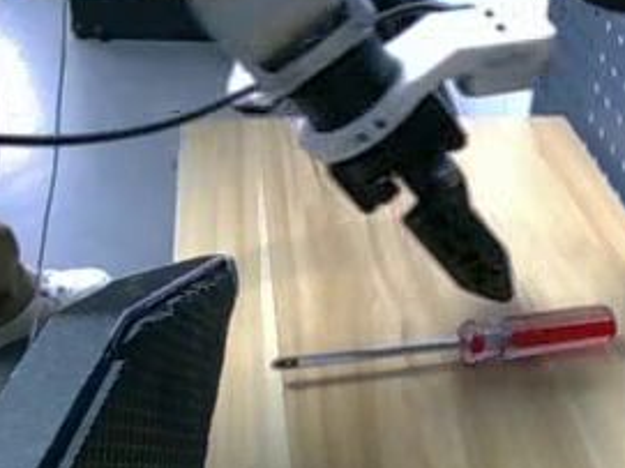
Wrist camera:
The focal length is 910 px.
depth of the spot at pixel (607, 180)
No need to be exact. 609 millimetres
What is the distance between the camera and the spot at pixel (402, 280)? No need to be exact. 510 millimetres
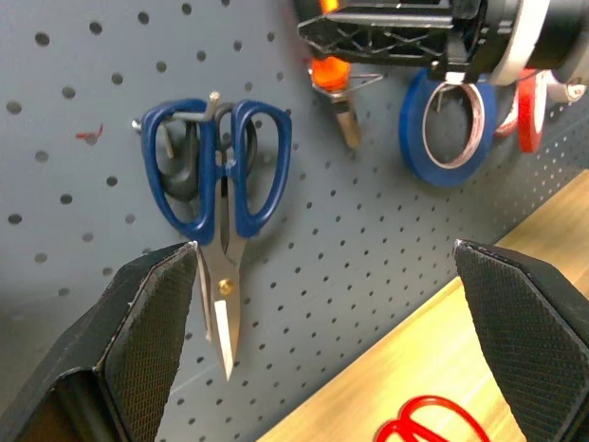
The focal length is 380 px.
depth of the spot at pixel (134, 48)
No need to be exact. 194 millimetres
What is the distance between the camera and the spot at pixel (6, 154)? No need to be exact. 178 millimetres
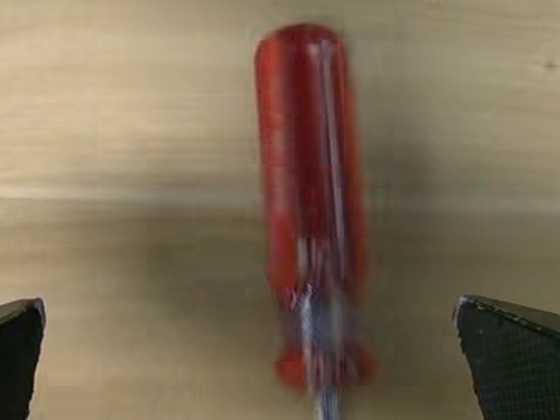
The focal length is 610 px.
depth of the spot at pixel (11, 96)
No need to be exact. 150 millimetres
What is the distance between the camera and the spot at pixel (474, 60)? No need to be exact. 176 millimetres
